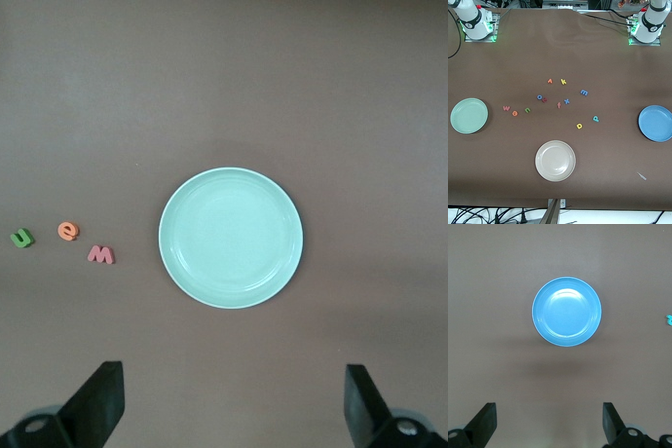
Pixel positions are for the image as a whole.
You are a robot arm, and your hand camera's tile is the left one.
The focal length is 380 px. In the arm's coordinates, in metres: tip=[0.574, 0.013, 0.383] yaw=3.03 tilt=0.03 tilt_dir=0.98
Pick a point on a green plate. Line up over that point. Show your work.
Green plate: pixel (230, 238)
Going straight down, the gripper lands at: (255, 238)
Gap right in the picture ~ -0.037 m
Gap up in the picture ~ 0.000 m
Picture right, in the arm's axes = (cos(yaw), sin(yaw)) = (cos(3.03), sin(3.03)) = (-0.994, 0.111)
Picture up, in the arm's axes = (-sin(yaw), cos(yaw)) = (-0.111, -0.994)
Move = gap right * picture right + gap up * picture up = -0.037 * (-0.994, 0.111) + 0.000 * (-0.111, -0.994) = (0.037, -0.004) m
New position = tip + move = (0.574, 0.013) + (0.037, -0.004) = (0.611, 0.009) m
Length of the move = sqrt(0.037**2 + (-0.004)**2) = 0.037 m
Already lined up (within 0.02 m)? 0.037 >= 0.02, so no
